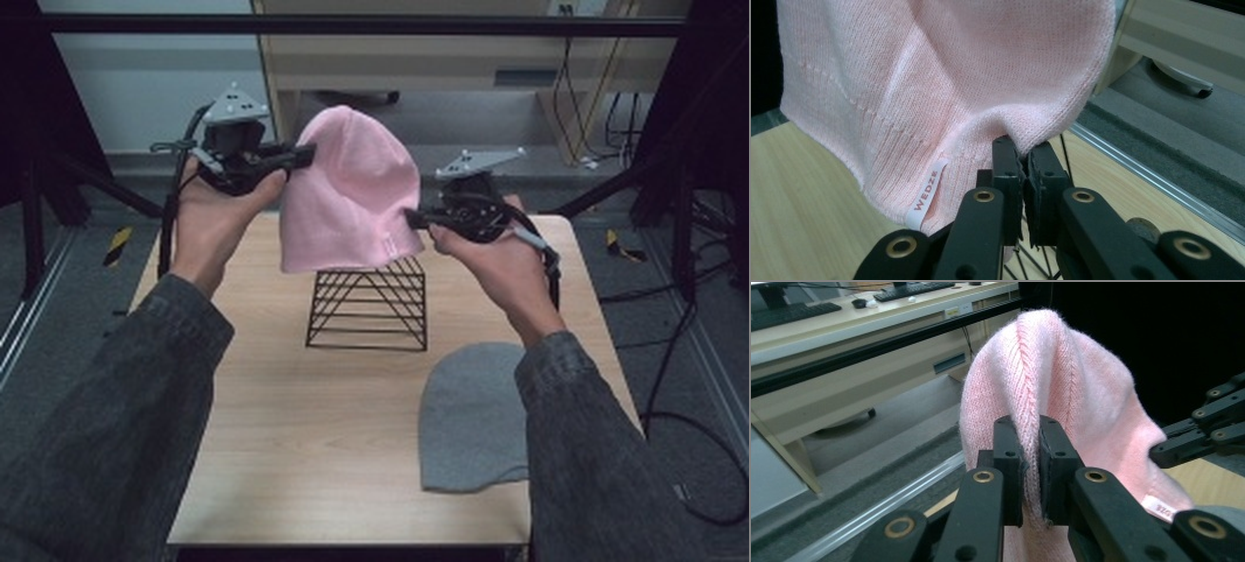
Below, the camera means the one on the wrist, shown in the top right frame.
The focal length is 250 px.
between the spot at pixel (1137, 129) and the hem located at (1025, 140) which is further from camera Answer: The spot at pixel (1137, 129)
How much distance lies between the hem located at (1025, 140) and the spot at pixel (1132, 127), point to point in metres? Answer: Approximately 1.390m
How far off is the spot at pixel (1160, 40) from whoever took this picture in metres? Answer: Approximately 1.099m
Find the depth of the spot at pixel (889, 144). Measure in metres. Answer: Approximately 0.149m
